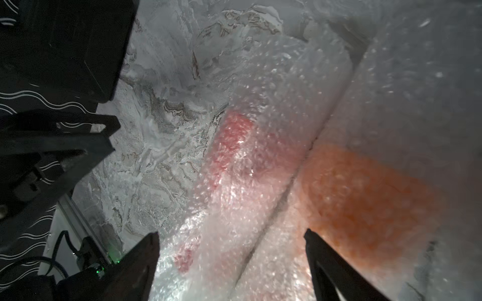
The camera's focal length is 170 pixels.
How far forward along the tool axis does the red roll near x=235, y=161 sit relative to the gripper's fingertips? Round it. -> It's 0.07m.
Camera view: the orange roll near x=365, y=182 left or right of the gripper? -> Right, judging by the image.
To line the tool tip up with the orange roll near x=365, y=182, do you move up or down in the image? -> The gripper should go up.
Please tell me how far I should go up or down in the tool frame to center on the red roll near x=235, y=161. Round it. -> I'd say 0.01m up.
